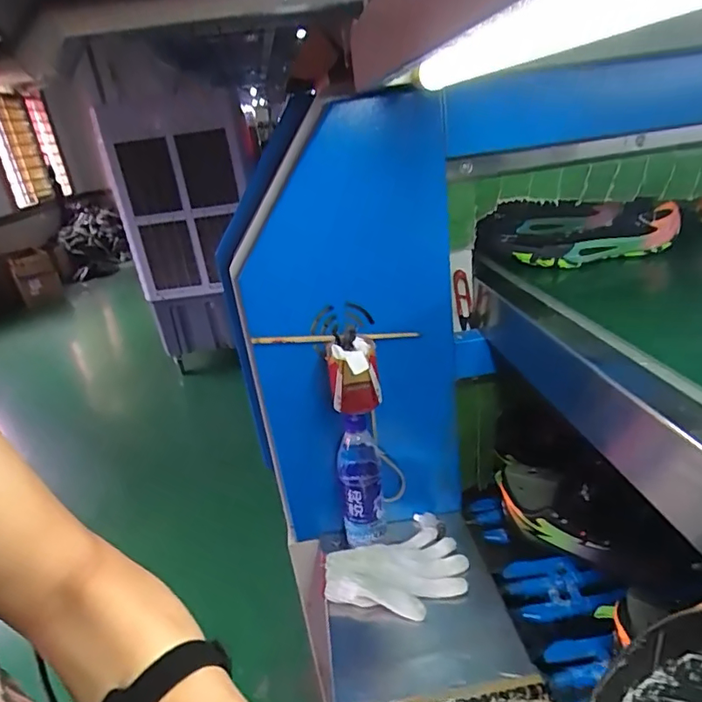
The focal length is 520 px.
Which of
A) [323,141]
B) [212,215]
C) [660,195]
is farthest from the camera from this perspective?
[212,215]

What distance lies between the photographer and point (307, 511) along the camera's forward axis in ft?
2.765

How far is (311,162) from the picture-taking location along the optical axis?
0.703 metres

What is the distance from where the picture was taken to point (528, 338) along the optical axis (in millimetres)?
580

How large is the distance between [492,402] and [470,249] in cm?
26.4

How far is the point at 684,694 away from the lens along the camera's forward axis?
0.198m

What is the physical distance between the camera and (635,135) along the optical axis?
26.14 inches

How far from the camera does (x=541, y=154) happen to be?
67.1 centimetres

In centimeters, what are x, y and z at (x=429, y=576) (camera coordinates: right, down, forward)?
(11.0, 31.8, 72.5)

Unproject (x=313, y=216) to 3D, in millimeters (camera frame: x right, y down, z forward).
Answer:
(-58, -204, 781)

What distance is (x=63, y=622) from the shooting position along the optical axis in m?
0.322

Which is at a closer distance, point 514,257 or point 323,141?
point 323,141

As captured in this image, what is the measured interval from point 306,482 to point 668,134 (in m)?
0.718

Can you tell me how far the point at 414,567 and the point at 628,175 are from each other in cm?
62.1

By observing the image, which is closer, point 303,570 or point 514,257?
point 514,257

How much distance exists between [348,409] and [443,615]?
0.336m

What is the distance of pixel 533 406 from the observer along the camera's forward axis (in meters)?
0.778

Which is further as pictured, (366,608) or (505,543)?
(505,543)

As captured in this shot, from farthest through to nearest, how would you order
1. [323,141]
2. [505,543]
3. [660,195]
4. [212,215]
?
[212,215], [505,543], [660,195], [323,141]

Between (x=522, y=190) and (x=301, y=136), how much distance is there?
1.007 feet

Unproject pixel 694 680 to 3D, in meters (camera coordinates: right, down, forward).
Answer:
(0.133, 0.128, 0.200)

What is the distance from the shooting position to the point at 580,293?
0.751 m

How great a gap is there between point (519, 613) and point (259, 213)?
69.5cm
